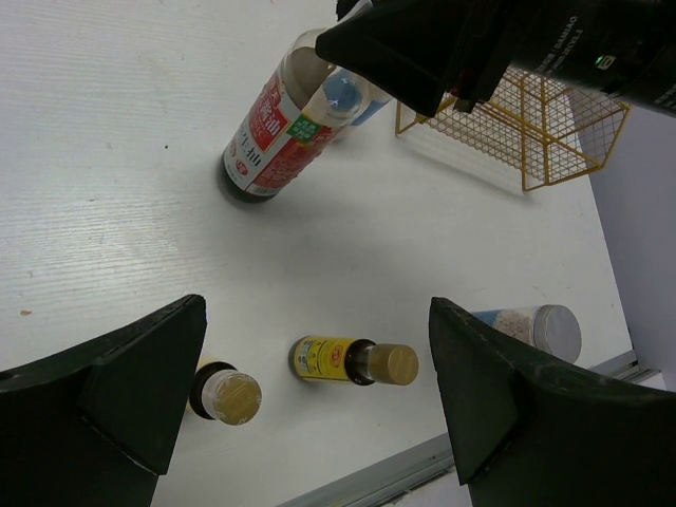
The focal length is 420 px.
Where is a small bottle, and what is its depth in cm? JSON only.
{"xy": [318, 358], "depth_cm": 35.9}
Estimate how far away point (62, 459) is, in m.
0.072
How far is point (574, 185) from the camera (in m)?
0.723
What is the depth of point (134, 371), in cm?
9.8
